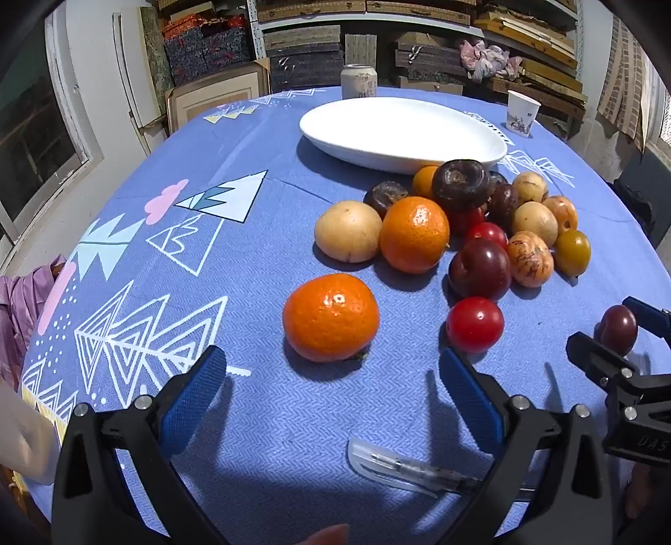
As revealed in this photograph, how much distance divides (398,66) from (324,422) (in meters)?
1.491

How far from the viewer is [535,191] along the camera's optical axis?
0.554 ft

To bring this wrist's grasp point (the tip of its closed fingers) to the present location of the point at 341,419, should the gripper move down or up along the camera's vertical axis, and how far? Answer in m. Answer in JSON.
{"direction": "down", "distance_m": 0.035}

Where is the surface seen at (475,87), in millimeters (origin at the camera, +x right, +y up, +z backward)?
(783, 1029, -950)

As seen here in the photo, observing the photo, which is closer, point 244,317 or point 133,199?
point 244,317

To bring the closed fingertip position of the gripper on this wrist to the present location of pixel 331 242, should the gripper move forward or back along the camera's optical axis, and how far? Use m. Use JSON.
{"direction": "forward", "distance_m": 0.031}

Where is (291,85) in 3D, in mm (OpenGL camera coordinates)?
(-220, 1040, -1107)

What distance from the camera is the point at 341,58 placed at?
3.205 feet

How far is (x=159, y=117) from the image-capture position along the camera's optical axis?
1.056 meters

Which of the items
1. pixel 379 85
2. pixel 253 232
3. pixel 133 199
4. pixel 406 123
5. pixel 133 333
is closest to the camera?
pixel 133 333

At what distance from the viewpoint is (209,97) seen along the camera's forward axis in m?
1.032

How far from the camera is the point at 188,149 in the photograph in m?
0.354

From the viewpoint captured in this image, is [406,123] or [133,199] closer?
[133,199]

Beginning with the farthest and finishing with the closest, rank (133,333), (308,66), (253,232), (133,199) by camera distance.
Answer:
(308,66), (133,199), (253,232), (133,333)

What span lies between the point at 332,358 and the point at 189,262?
146 mm

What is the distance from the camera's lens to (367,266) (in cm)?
17.1

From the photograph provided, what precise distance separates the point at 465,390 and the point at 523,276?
0.347 feet

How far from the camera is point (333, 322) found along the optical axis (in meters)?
0.104

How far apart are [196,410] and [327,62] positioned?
58.42 inches

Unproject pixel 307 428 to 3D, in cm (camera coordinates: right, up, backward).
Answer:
(-1.2, -7.4, -11.0)

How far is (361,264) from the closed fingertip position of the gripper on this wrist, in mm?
63

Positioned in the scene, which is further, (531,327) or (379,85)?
(379,85)

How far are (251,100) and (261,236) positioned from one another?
1.759ft

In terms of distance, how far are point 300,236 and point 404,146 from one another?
0.186 m

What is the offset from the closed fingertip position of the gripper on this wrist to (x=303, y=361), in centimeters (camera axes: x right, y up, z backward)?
(-1.5, -1.1, -0.2)

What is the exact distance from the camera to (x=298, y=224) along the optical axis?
0.202m

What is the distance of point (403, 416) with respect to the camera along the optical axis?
0.110 metres
